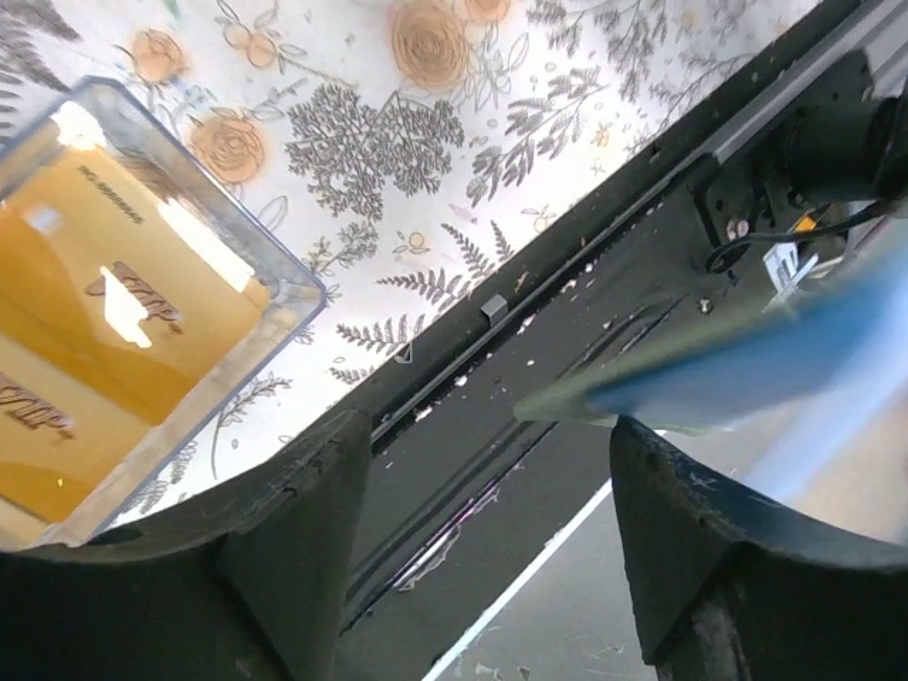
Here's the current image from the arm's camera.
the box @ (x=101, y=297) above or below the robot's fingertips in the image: above
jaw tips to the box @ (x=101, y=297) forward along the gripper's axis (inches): 2.8
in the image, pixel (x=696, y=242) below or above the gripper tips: above
